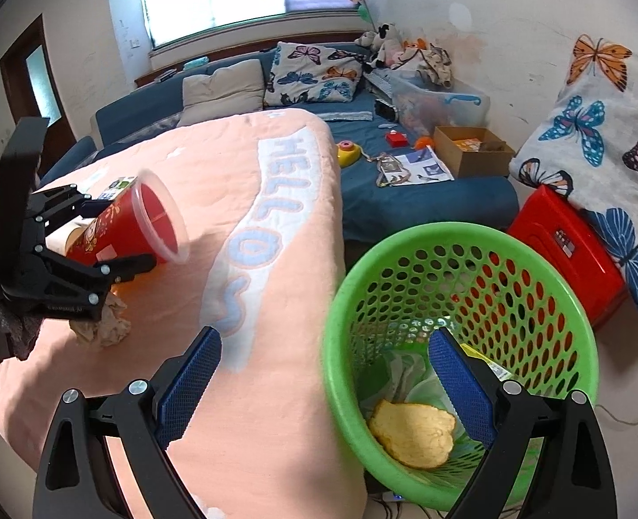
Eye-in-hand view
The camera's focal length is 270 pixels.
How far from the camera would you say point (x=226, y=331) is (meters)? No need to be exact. 0.21
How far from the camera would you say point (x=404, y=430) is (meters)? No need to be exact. 0.24
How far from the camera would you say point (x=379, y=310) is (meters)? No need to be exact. 0.29
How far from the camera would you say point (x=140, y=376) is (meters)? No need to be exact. 0.18
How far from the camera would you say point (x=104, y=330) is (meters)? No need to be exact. 0.18
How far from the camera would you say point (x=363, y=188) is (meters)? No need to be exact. 0.82
